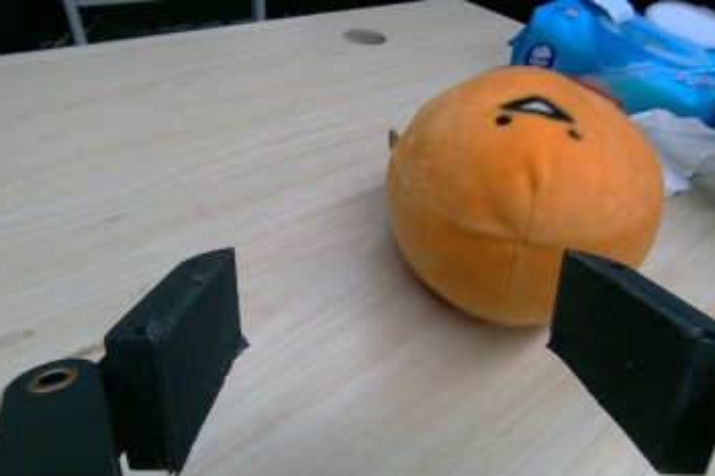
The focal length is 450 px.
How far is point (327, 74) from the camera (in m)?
0.421
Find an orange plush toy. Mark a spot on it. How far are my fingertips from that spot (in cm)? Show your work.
Where the fingertips would meet: pixel (395, 274), depth ≈ 11.4 cm
Orange plush toy: pixel (523, 168), depth ≈ 15.7 cm
Forward = object depth - fingertip depth = 15.7 - 11.4 = 4.3 cm
Right of the fingertips ≈ 4.9 cm
Down from the fingertips ≈ -3.5 cm
Straight-line distance = √(forward² + right² + down²) = √(4.3² + 4.9² + (-3.5)²) = 7.4 cm
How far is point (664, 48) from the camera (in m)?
0.374
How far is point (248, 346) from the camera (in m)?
0.200
